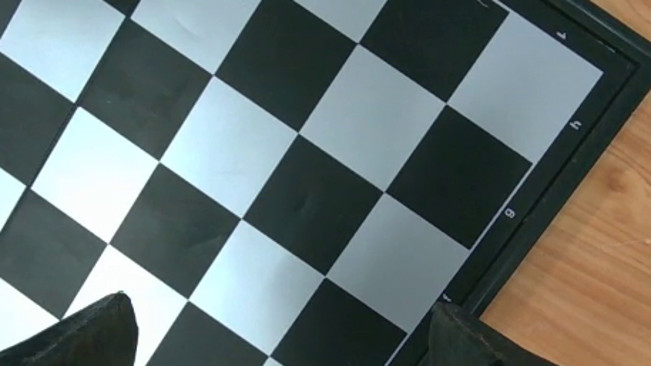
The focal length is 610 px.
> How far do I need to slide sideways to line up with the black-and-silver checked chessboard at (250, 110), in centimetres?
About 1.3 centimetres left, I think.
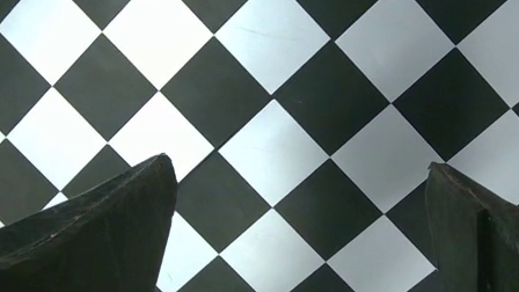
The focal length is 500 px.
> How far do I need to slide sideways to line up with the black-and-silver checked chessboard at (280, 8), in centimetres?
About 1.0 centimetres left, I think.
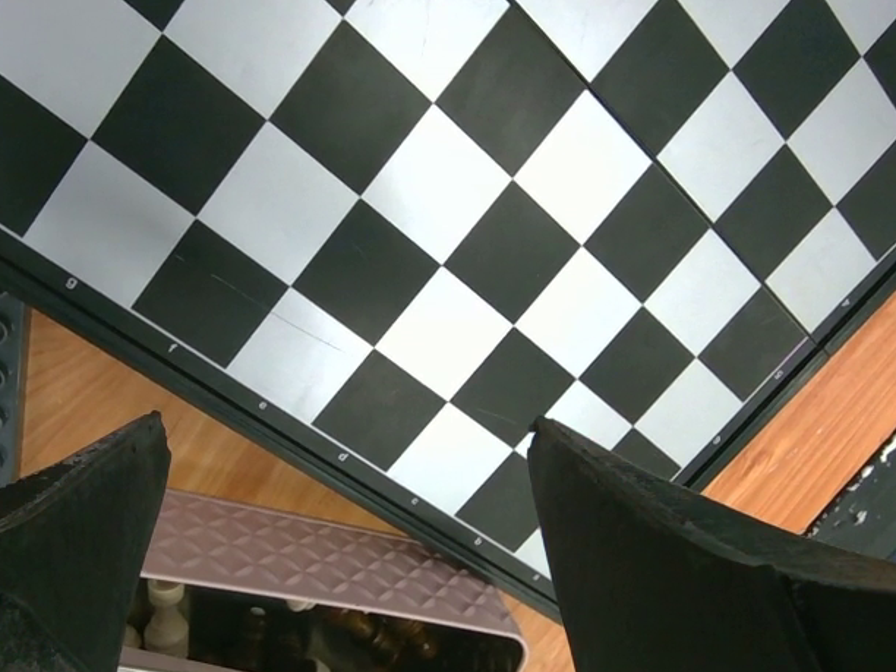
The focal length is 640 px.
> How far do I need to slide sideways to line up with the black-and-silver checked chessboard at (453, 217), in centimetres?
About 3.3 centimetres right, I think.
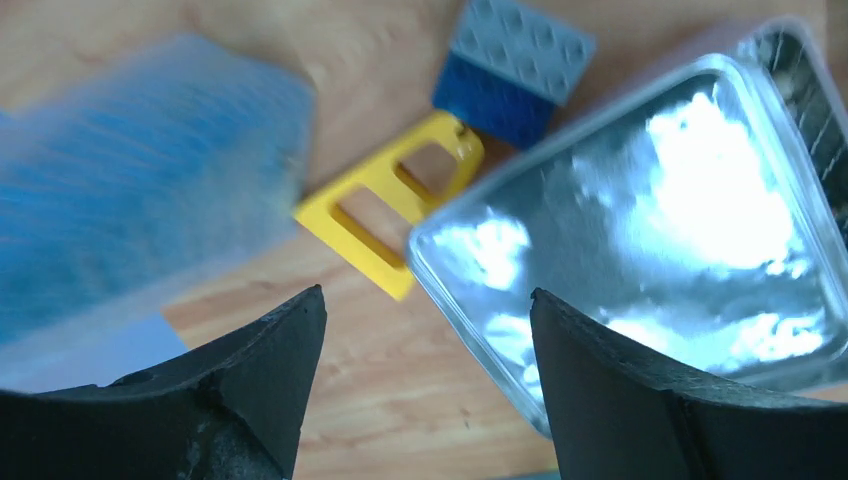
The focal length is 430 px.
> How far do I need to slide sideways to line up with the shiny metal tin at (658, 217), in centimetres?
About 11.4 centimetres right, I think.
